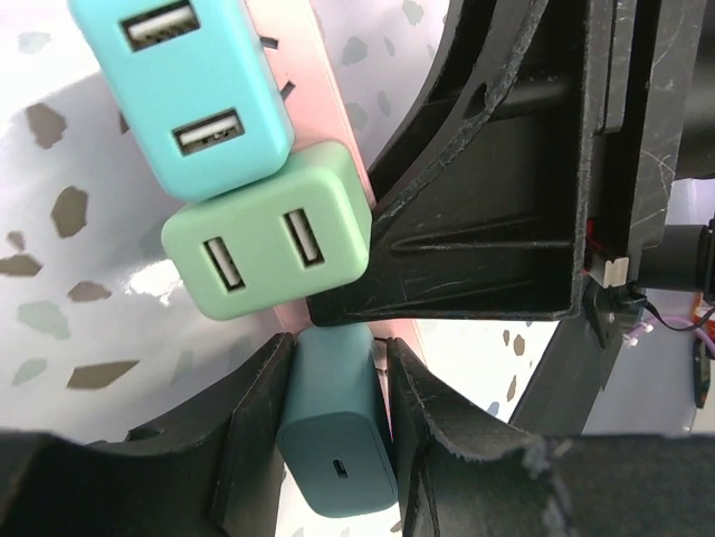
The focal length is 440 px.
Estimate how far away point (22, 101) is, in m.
0.110
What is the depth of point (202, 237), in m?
0.081
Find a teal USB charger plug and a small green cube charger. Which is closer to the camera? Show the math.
Teal USB charger plug: at (333, 442), depth ≈ 11.1 cm
Small green cube charger: at (282, 239), depth ≈ 8.4 cm
Compare the depths: 8.4 < 11.1
Answer: small green cube charger
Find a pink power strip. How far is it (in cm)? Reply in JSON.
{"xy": [298, 60], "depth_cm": 11.0}
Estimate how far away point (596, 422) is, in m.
0.420
